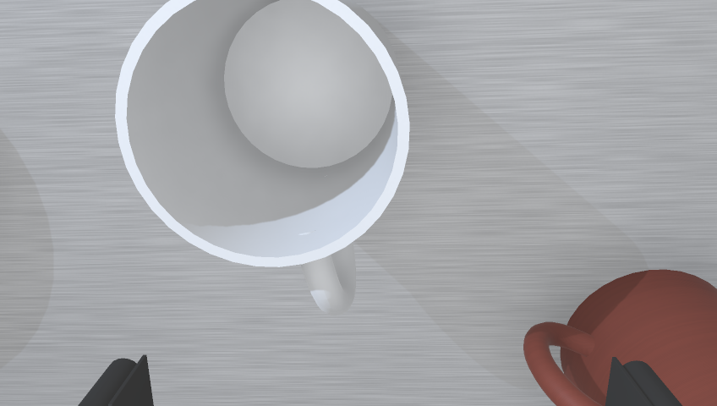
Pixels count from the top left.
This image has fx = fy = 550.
Q1. How far away does the spot at 528,172 sit from the point where this was shot? (in cm) Leave out the unit.
A1. 24.2

Q2. Q: distance between the mug at pixel 266,131 and the spot at 701,110? (in cm) Leave out the unit.
A2. 18.3

Q3. What is the distance between the camera and the mug at pixel 266,131? (in cm) Leave out the unit.
A3. 23.7

Q4. Camera distance of the spot at 701,110? (in cm) Leave out the unit.
A4. 23.0

Q5. How far is the spot at 528,172 from the spot at 12,28? (in cm) Leave out the unit.
A5. 22.9

